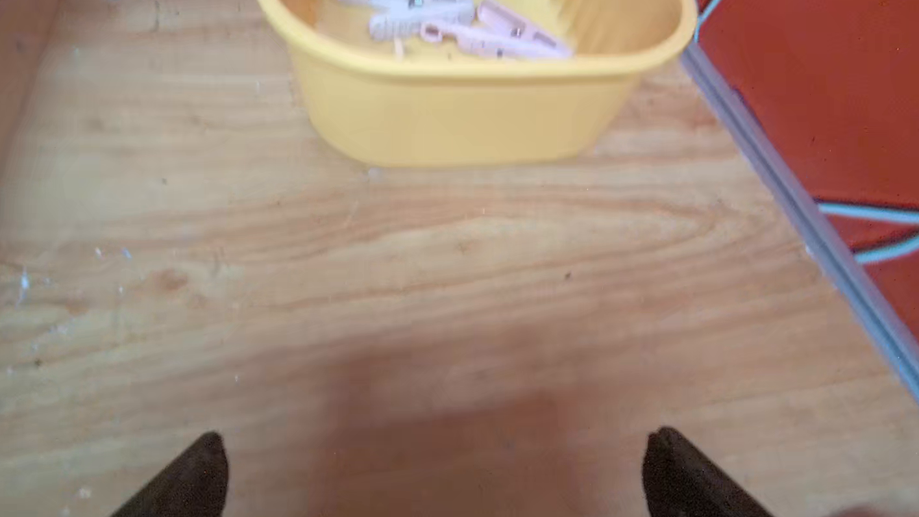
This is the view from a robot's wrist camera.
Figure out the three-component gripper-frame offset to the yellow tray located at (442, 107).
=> Should be 0.0 centimeters to the left, 4.7 centimeters up and 9.1 centimeters forward.
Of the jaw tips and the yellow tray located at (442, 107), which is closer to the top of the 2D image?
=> The yellow tray located at (442, 107) is nearer the top of the 2D image than the jaw tips.
